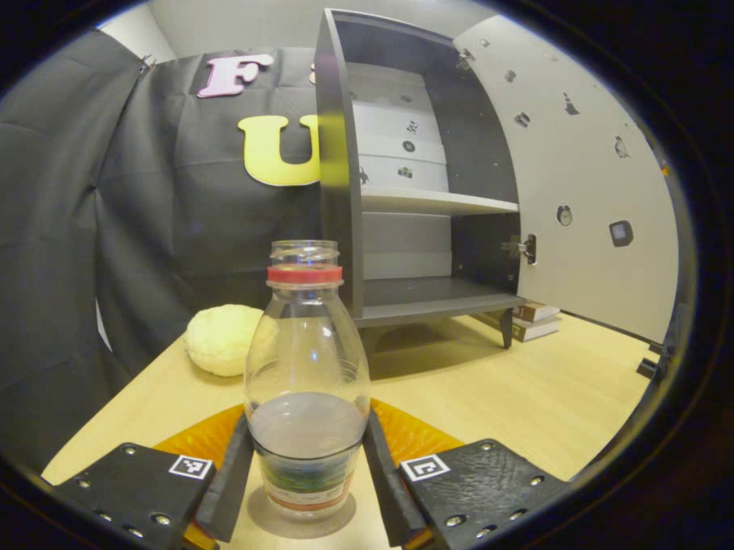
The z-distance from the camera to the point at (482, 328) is 65 cm.
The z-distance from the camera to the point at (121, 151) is 47 cm.
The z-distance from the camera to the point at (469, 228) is 65 cm.
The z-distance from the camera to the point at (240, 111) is 64 cm.
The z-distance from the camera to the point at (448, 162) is 72 cm.
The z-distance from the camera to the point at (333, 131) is 44 cm.
